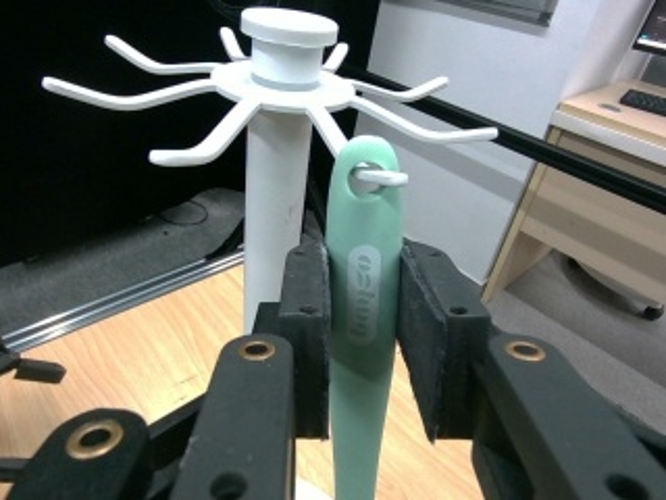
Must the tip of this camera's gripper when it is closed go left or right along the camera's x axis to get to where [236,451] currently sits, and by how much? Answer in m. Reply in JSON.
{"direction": "left", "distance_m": 0.017}

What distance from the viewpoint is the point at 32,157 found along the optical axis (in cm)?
118.3

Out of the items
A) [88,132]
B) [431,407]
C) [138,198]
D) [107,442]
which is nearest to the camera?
[107,442]

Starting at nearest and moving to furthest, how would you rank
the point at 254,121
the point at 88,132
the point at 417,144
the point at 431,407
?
the point at 431,407, the point at 254,121, the point at 88,132, the point at 417,144

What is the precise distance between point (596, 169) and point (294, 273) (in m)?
1.03

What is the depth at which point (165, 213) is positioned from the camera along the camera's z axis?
1.81 m

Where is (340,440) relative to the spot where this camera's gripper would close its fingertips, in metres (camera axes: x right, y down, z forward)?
(-0.004, 0.051, 0.024)

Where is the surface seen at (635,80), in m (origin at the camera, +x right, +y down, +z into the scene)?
(1.039, -0.583, 1.562)

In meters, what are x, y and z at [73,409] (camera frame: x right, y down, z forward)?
(-0.280, 0.172, 0.480)

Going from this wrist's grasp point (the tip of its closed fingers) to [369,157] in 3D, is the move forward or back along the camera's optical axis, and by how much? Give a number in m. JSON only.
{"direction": "back", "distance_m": 0.022}

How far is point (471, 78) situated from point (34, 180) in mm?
1294

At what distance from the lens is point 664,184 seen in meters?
1.14

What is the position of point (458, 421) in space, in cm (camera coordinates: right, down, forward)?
(2.2, 3.0, 8.0)

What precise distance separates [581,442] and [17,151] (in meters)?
1.41

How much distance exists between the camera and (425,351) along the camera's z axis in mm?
83

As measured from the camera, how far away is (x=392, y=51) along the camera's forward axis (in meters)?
1.55

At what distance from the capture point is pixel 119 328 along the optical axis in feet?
1.90

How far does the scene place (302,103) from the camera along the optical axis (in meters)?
0.12

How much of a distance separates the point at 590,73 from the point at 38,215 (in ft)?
5.36

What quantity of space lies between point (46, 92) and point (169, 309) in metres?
0.86

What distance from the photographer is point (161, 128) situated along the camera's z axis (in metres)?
1.43

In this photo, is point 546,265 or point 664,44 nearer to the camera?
point 664,44

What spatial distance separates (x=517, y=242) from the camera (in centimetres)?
153.0

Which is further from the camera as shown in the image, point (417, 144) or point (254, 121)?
point (417, 144)

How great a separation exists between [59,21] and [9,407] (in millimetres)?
984

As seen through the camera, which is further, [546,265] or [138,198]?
[546,265]

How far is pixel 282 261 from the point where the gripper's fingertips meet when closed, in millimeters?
47
